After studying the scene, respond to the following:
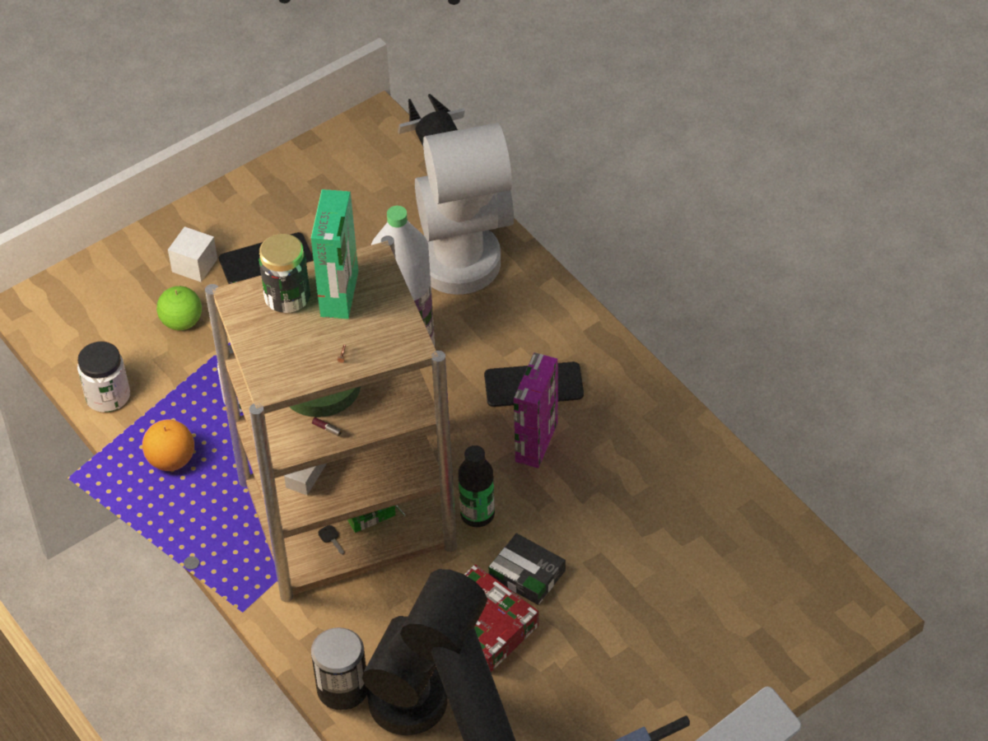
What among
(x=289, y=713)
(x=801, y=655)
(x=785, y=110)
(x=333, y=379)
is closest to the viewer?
(x=333, y=379)

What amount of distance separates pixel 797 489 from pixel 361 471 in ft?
4.28

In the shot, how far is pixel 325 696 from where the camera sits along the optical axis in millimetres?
3406

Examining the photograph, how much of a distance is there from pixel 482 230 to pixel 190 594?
1.02m

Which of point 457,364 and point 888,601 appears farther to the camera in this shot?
point 457,364

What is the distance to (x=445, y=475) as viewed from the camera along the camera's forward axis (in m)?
3.44

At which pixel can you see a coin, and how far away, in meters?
(191, 562), 3.590 meters

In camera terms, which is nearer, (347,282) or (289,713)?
(347,282)

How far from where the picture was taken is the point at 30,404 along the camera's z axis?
4.16 m

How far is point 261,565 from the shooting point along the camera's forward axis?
11.767ft

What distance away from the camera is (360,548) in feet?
11.75

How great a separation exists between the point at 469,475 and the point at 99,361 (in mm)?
620

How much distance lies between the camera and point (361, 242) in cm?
398.4

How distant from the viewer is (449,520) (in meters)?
3.53

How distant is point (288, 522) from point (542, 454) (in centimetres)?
45.5

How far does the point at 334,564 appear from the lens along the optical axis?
3.57 metres

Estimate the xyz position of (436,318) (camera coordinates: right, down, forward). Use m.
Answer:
(-0.092, -0.084, 3.878)

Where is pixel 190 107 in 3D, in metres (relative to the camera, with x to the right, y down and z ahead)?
(-0.654, -0.567, 5.212)
